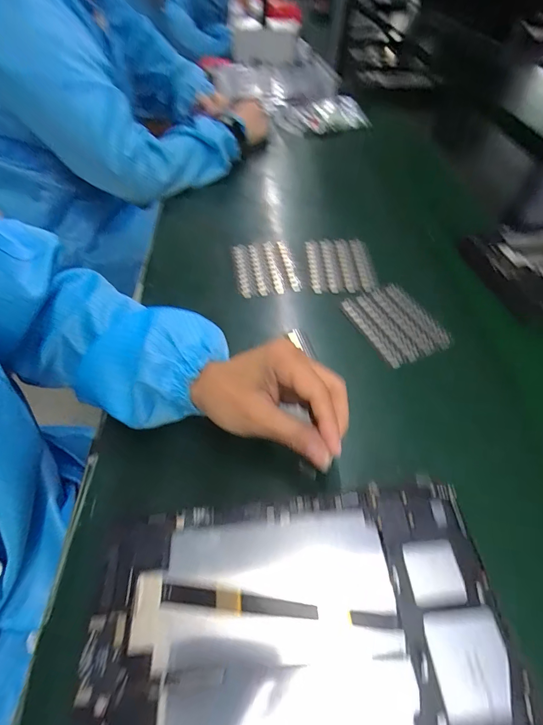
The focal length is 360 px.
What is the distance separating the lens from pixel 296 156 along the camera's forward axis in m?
0.797

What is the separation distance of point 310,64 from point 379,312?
0.898 meters

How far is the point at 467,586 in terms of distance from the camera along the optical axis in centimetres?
22.2

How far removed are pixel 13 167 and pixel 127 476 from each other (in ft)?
2.164

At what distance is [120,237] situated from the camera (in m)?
0.753

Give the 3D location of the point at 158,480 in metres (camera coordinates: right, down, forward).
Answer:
(-0.099, 0.104, 0.317)

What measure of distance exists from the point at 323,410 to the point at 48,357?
247mm

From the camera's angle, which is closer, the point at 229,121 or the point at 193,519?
the point at 193,519

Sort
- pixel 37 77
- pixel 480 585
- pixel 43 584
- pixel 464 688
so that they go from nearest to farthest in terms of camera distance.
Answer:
pixel 464 688 < pixel 480 585 < pixel 43 584 < pixel 37 77

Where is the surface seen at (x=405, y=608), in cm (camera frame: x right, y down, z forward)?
(7.9, 14.6, 21.5)

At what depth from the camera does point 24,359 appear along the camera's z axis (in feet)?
1.033

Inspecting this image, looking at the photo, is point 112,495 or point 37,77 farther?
point 37,77

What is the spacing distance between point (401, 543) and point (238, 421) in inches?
5.24

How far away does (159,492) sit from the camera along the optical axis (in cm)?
31.4

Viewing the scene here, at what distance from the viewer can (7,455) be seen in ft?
0.924

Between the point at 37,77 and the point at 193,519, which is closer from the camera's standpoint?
the point at 193,519

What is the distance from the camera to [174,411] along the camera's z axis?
0.977 ft

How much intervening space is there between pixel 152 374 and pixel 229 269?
0.800ft

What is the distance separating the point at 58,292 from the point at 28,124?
44.2cm

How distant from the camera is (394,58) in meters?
1.424

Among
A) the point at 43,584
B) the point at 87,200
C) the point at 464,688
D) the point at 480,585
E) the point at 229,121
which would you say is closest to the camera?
the point at 464,688

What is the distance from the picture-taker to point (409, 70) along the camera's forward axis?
108.6cm

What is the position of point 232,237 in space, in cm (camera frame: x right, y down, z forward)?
(-5.5, -17.6, 50.8)
